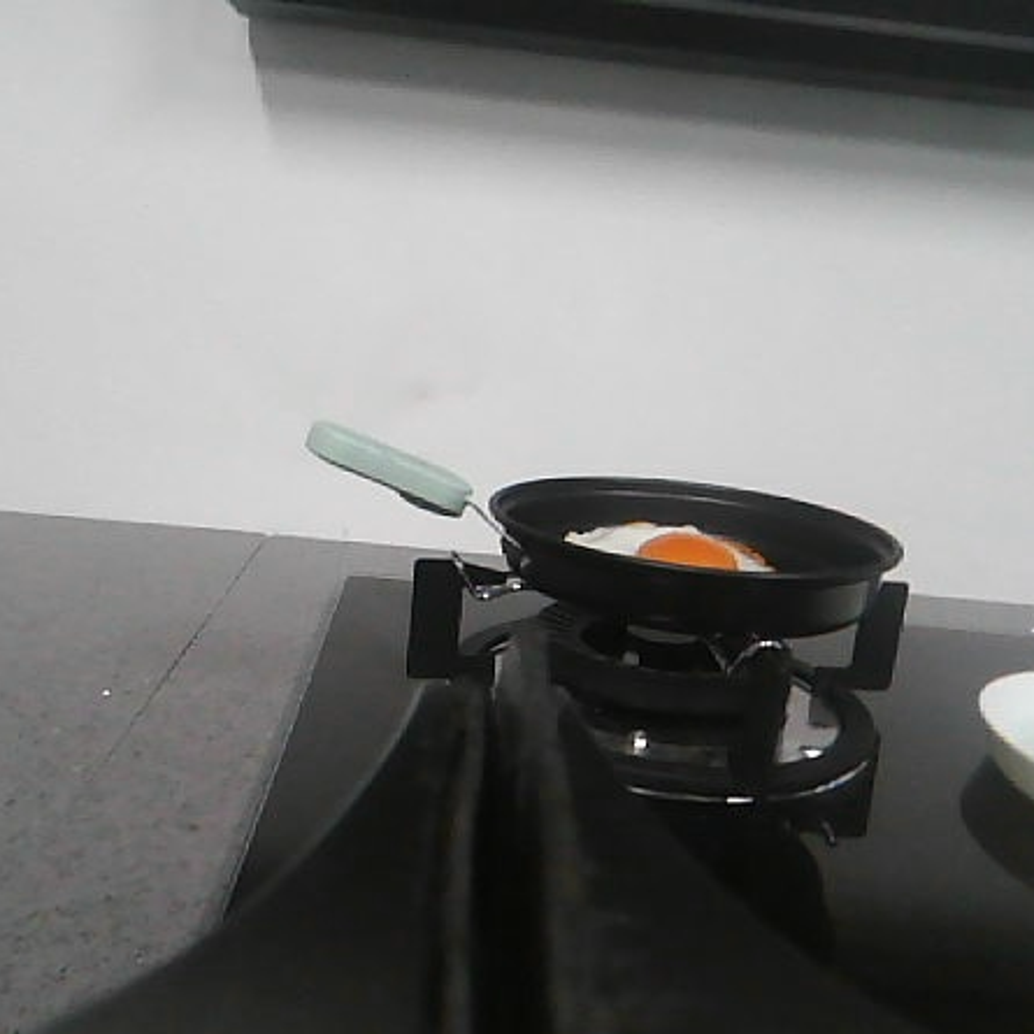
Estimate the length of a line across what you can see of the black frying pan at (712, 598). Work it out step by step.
Real size ≈ 13.9 cm
Opposite edges: (501, 530), (878, 584)
Apparent size = √((878 - 501)² + (584 - 530)²) = 381 px
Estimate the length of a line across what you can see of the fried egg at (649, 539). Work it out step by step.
Real size ≈ 7.5 cm
Opposite edges: (587, 531), (762, 556)
Apparent size = √((762 - 587)² + (556 - 531)²) = 177 px
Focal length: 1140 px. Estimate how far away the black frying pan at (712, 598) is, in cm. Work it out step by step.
Depth = focal length × real size / apparent size = 1140 × 13.9 / 381 = 41.6 cm
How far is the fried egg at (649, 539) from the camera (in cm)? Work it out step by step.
Depth = focal length × real size / apparent size = 1140 × 7.5 / 177 = 48.3 cm
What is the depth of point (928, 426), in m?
0.752
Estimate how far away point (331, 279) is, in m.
0.712
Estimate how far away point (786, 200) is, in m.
0.713
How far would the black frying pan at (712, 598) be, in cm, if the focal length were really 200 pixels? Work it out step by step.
Depth = focal length × real size / apparent size = 200 × 13.9 / 381 = 7.3 cm
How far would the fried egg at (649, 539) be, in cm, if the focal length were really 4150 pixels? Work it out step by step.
Depth = focal length × real size / apparent size = 4150 × 7.5 / 177 = 175.8 cm
